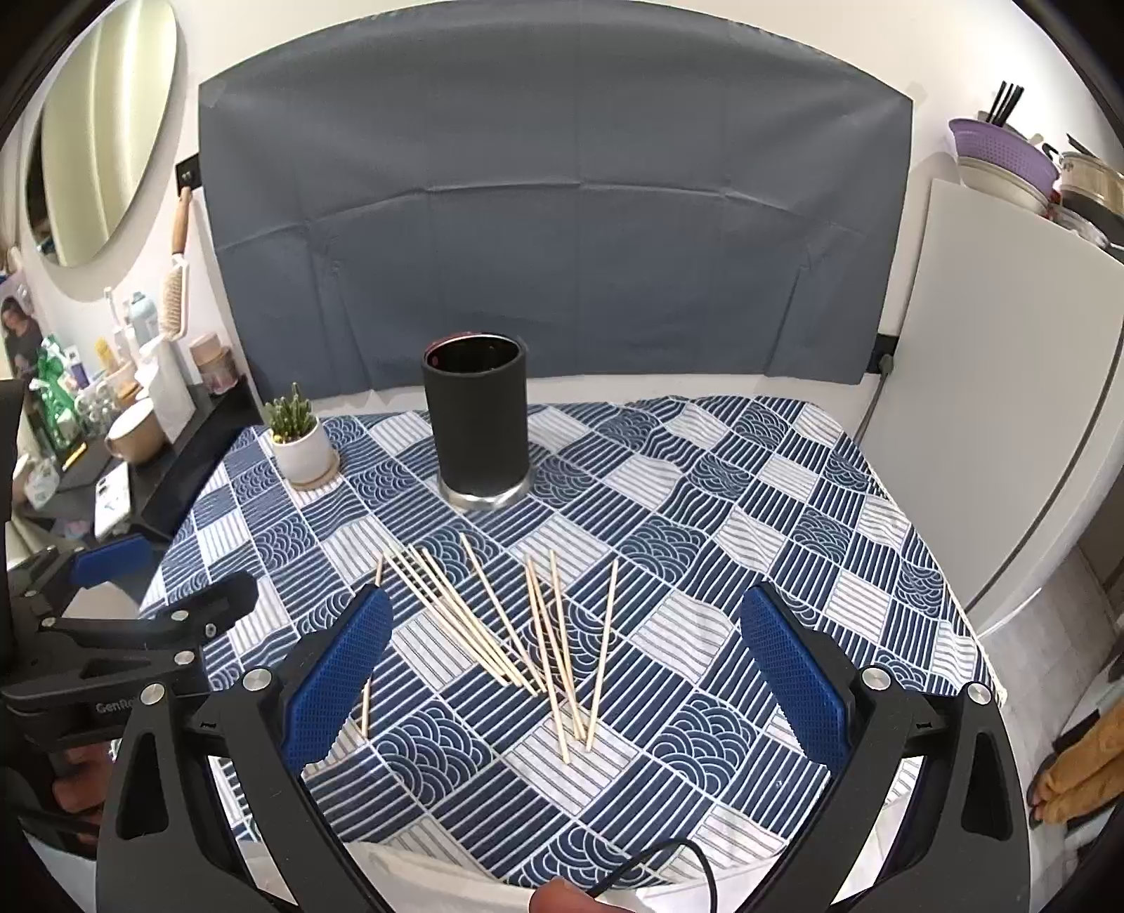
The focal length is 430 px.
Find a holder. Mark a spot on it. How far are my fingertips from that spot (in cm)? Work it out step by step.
Where the fingertips would meet: at (564, 586), depth ≈ 12.9 cm
Holder: at (477, 429), depth ≈ 41.6 cm
Ahead = object depth - fingertip depth = 41.6 - 12.9 = 28.7 cm
Right of the fingertips ≈ -8.3 cm
Down from the fingertips ≈ -7.3 cm
Total distance = √(ahead² + right² + down²) = √(28.7² + (-8.3)² + (-7.3)²) = 30.8 cm
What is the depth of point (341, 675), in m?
0.07
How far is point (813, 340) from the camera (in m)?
0.66
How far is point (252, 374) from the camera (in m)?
0.61
